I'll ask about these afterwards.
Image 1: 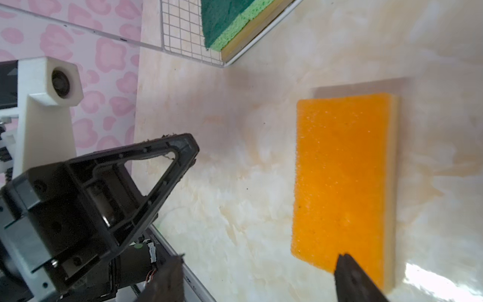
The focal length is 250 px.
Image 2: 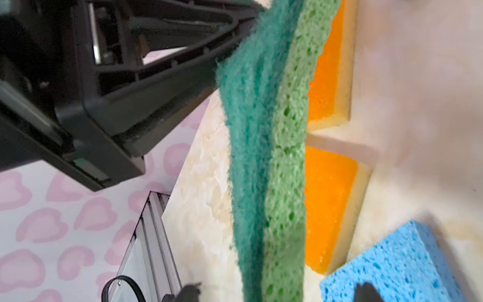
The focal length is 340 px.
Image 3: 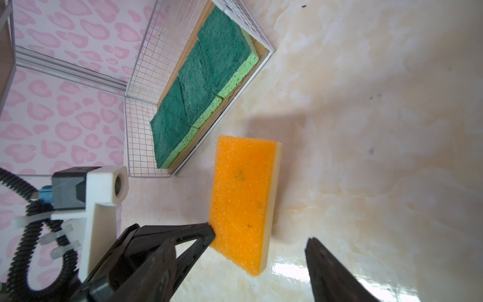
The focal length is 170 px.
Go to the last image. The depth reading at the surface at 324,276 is 74 mm.
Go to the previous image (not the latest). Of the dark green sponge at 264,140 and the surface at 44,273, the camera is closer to the dark green sponge at 264,140.
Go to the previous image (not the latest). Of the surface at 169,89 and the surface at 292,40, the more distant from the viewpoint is the surface at 169,89.
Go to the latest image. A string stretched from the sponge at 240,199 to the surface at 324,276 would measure 98 mm.
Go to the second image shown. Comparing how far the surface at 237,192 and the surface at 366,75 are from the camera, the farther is the surface at 366,75.
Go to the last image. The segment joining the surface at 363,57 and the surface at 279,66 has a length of 83 mm.
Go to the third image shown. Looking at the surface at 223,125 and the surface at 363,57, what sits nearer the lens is the surface at 363,57.
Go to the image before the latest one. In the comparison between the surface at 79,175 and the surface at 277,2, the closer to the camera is the surface at 277,2.
